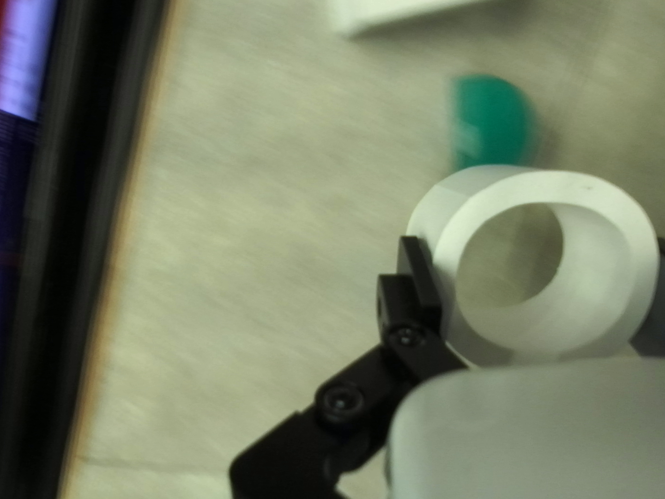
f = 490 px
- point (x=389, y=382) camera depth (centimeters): 10.6
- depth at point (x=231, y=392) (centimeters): 23.8
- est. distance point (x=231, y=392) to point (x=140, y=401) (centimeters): 4.2
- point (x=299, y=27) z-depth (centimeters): 19.5
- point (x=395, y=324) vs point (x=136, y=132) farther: point (x=136, y=132)
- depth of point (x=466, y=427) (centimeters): 7.3
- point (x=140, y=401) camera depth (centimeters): 23.1
